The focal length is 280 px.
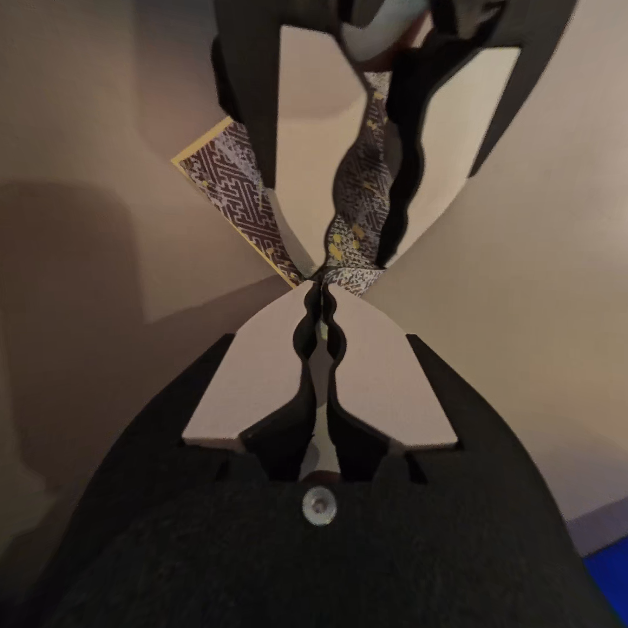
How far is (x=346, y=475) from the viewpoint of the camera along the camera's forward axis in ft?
0.52

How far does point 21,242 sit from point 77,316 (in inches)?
1.41

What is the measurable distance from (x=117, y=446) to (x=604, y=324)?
0.955 ft

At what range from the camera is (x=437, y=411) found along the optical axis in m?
0.07

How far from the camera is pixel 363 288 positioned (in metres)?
0.16

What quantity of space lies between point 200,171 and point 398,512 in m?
0.15

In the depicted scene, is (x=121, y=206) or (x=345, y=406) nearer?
(x=345, y=406)

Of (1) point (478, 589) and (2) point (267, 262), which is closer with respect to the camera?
(1) point (478, 589)

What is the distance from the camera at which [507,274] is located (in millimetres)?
179

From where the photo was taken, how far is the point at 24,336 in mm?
122

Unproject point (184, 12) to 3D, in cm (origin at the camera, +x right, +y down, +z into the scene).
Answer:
(-6.0, -14.0, 13.1)

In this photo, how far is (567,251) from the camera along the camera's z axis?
190mm

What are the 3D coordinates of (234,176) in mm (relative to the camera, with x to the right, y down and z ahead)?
(-39, -67, 139)

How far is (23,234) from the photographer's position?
121 millimetres

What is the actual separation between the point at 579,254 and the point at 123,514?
0.27 meters

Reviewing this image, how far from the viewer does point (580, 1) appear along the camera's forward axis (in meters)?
0.19

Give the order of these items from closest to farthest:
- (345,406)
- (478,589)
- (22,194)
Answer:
(478,589) < (345,406) < (22,194)
